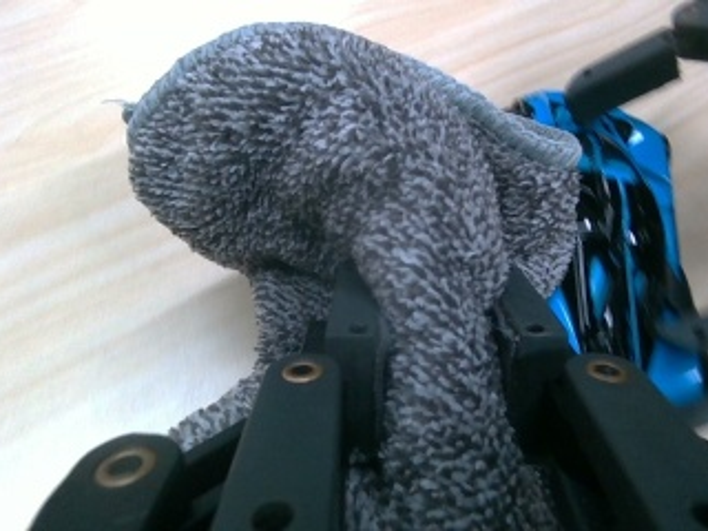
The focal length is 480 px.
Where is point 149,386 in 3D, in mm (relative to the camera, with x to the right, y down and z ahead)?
(-65, 39, 157)

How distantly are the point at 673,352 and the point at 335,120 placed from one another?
0.437 feet

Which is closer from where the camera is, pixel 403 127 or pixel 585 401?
pixel 585 401

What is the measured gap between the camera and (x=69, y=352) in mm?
158

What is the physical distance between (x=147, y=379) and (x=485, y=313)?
12.1 centimetres

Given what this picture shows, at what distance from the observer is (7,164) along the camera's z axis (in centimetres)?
18.4

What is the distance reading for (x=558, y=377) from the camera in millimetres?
70

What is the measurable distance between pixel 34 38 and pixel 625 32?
0.293 meters

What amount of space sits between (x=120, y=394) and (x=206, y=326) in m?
0.033

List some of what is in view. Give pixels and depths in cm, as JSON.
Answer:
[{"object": "bunched grey cloth", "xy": [352, 209], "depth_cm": 8.6}]

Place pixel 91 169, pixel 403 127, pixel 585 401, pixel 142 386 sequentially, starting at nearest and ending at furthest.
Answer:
1. pixel 585 401
2. pixel 403 127
3. pixel 142 386
4. pixel 91 169

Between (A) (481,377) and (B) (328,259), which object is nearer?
(A) (481,377)

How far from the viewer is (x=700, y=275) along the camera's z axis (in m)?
0.196

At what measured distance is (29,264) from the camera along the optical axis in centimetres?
16.9

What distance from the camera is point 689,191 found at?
8.46 inches

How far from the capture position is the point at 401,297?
77 millimetres

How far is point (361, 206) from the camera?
8.6cm

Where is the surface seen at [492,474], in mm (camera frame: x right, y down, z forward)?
(20, 30, 68)
